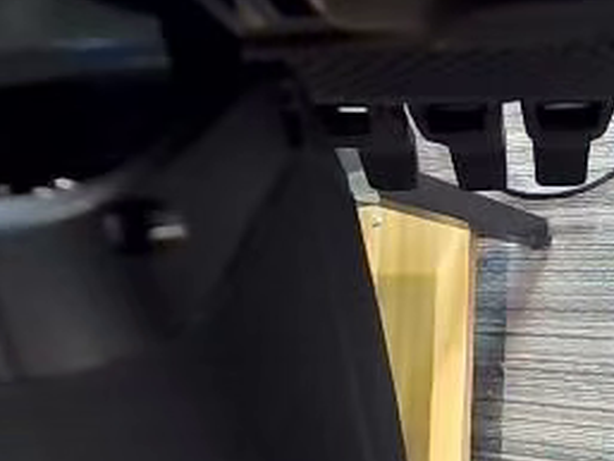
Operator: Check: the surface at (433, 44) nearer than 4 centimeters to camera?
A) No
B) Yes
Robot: A
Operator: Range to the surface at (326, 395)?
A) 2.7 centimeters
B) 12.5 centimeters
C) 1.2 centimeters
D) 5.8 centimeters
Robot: D
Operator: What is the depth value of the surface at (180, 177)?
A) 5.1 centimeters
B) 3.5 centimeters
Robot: A
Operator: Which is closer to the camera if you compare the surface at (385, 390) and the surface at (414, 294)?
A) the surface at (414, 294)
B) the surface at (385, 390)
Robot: B
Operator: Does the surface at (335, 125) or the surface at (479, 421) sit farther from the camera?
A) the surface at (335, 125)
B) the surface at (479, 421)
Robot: B
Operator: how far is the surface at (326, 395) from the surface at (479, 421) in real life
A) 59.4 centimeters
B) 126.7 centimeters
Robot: A
